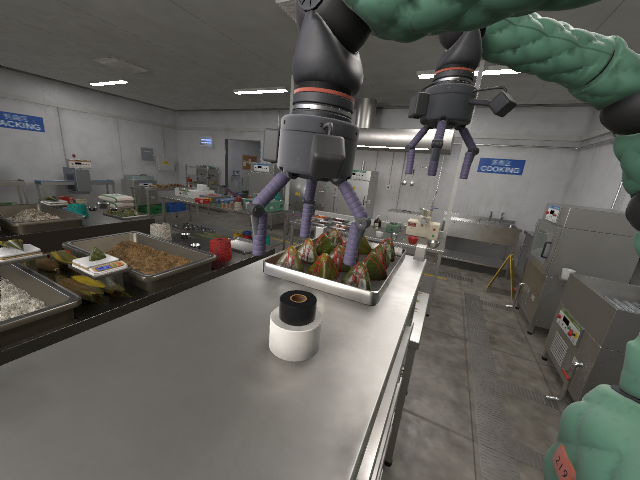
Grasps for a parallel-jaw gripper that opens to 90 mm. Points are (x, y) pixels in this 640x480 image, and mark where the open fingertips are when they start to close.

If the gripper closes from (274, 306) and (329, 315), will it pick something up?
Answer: Yes

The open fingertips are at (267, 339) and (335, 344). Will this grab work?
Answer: No

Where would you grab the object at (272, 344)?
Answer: [[268, 321], [326, 315]]

